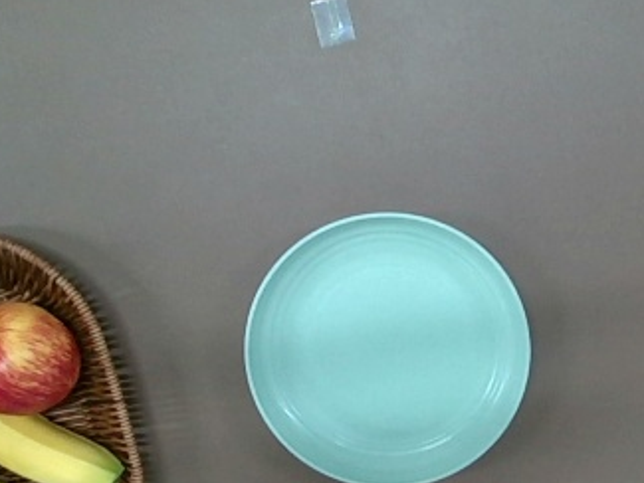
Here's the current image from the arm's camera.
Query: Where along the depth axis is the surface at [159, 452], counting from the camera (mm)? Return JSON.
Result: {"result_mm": 581}
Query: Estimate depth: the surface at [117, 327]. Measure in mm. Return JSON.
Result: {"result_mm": 574}
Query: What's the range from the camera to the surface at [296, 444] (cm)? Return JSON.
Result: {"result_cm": 54.3}
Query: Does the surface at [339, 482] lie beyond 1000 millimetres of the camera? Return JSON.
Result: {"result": false}
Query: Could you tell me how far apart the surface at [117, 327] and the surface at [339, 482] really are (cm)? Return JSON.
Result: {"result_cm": 19.8}
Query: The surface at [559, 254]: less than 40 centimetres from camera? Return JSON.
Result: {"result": false}
